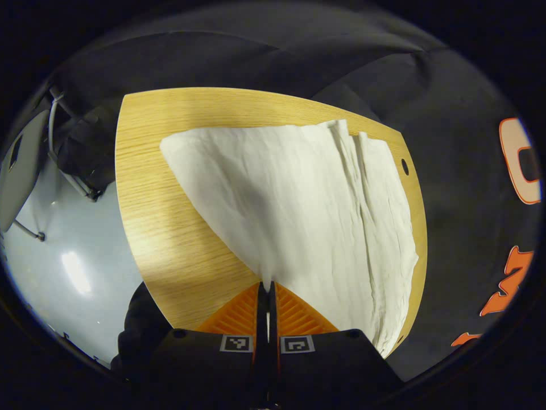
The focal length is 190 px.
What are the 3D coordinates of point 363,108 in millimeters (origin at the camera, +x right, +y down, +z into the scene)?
(308, -372, 479)

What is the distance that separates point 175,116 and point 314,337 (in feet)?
0.725

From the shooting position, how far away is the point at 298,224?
0.181 m

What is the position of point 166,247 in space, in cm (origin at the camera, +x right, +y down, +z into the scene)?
(-8.7, 3.9, 12.7)

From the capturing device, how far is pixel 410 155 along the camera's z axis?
48.1 cm

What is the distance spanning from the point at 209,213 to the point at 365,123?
1.209 feet

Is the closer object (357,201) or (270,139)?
(270,139)

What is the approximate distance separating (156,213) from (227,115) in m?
0.134

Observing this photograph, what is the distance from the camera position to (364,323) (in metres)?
0.205

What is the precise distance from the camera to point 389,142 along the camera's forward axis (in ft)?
1.239

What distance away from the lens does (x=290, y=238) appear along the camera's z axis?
17.4cm

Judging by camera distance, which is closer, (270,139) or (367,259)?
(270,139)

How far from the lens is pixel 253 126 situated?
0.184 metres

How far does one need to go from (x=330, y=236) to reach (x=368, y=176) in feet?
0.466

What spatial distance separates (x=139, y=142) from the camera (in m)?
0.123

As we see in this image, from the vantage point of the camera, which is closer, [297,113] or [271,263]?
[271,263]

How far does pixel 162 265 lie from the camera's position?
0.122 m
